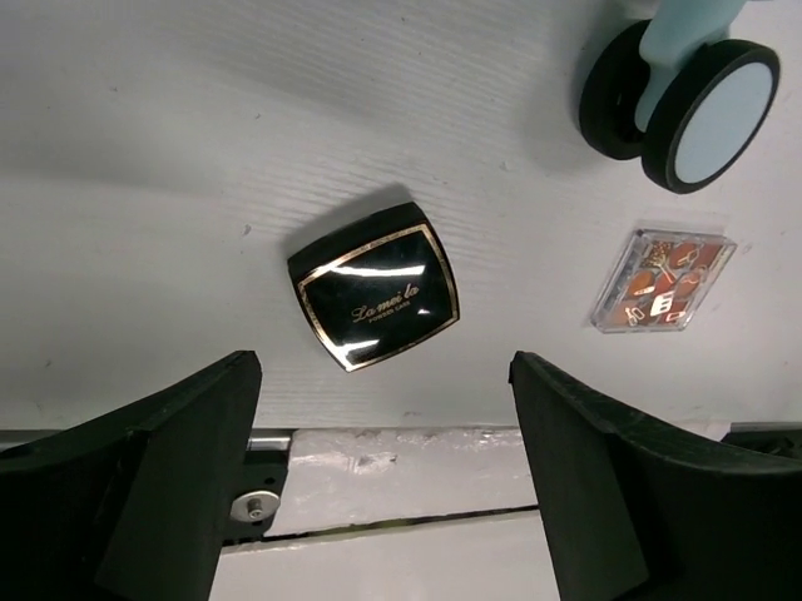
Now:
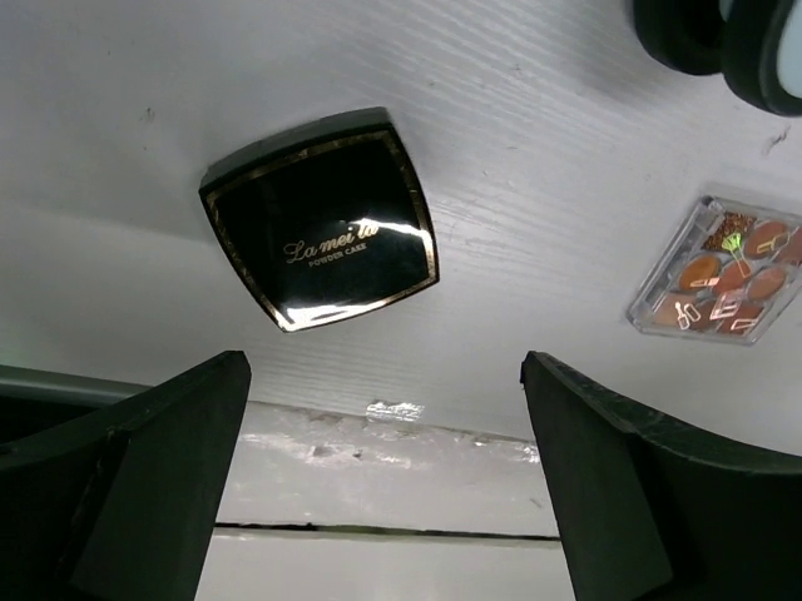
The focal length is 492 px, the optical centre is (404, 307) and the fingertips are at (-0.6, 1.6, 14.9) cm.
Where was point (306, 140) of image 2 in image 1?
[368, 237]
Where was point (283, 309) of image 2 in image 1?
[347, 356]
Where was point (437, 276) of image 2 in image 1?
[458, 315]
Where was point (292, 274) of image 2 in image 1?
[356, 329]
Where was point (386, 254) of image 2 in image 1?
[423, 306]
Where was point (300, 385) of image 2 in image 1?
[349, 409]
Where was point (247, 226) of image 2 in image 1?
[326, 300]
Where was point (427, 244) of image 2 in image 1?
[451, 294]
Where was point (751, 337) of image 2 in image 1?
[682, 324]
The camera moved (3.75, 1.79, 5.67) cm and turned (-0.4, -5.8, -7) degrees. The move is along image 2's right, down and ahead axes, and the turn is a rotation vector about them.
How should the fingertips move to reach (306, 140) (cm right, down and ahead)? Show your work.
In image 1: (368, 237)
Lens distortion: small
Without the rotation = (368, 237) rotated by (0.4, 5.8, 7) degrees = (427, 233)
Parallax in x = 427 − 306 = 121 px
Pixels from centre = 427 − 404 = 23 px
Depth = (focal length × move right − pixels from centre × move ahead) ÷ parallax = (492 × 3.75 − 23 × 5.67) ÷ 121 = (1845 − 130.41) ÷ 121 = 1714.59 ÷ 121 = 14.2 cm
Right of the camera = (x − centre x) × depth ÷ focal length = (306 − 404) × 14.2 ÷ 492 = -2.8 cm
Down from the camera = (y − centre y) × depth ÷ focal length = (140 − 307) × 14.2 ÷ 492 = -4.8 cm
Offset = (right, down, depth) − fingertips = (-2.8, -4.8, 14.2) − (-0.6, 1.6, 14.9) = (-2.2, -6.4, -0.7) cm
Between the fingers? no
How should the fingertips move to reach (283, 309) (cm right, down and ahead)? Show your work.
In image 1: (347, 356)
Lens distortion: small
Without the rotation = (347, 356) rotated by (0.4, 5.8, 7) degrees = (392, 348)
Parallax in x = 392 − 283 = 109 px
Pixels from centre = 392 − 404 = -12 px
Depth = (focal length × move right − pixels from centre × move ahead) ÷ parallax = (492 × 3.75 − (-12) × 5.67) ÷ 109 = (1845 − (-68.04)) ÷ 109 = 1913.04 ÷ 109 = 17.6 cm
Right of the camera = (x − centre x) × depth ÷ focal length = (283 − 404) × 17.6 ÷ 492 = -4.3 cm
Down from the camera = (y − centre y) × depth ÷ focal length = (309 − 307) × 17.6 ÷ 492 = 0.1 cm
Offset = (right, down, depth) − fingertips = (-4.3, 0.1, 17.6) − (-0.6, 1.6, 14.9) = (-3.7, -1.5, 2.7) cm
Between the fingers? no
